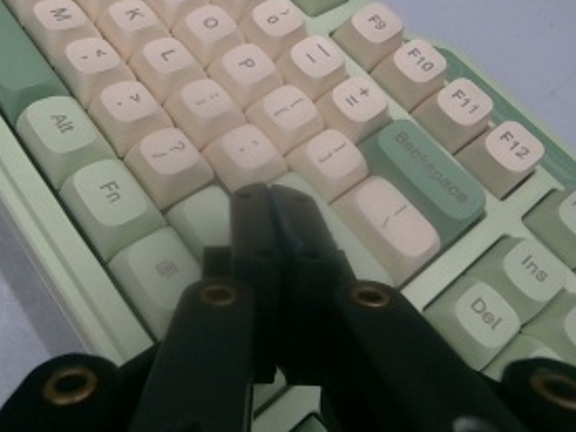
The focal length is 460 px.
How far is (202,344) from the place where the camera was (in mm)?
61

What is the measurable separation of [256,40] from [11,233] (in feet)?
0.305

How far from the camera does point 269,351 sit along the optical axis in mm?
79

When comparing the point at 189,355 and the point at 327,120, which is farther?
the point at 327,120

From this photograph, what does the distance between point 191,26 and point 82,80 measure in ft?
0.128

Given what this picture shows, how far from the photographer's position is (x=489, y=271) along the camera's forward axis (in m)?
0.124

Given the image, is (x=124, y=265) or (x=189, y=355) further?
(x=124, y=265)

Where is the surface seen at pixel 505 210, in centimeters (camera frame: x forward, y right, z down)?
(14.0, 6.2, -0.2)

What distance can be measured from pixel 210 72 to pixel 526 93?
16.1 cm

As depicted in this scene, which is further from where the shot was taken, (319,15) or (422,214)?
(319,15)

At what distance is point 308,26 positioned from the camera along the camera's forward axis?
156 millimetres

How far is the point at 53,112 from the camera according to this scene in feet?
0.359

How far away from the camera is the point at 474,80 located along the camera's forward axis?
16.2 cm

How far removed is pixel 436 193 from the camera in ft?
0.419

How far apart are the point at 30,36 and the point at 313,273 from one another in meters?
0.113

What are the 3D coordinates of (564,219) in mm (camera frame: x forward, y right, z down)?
(133, 74, 1)

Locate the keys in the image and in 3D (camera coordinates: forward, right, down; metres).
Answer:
(248, 154), at (0.120, -0.011, -0.016)

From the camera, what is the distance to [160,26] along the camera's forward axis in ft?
0.438
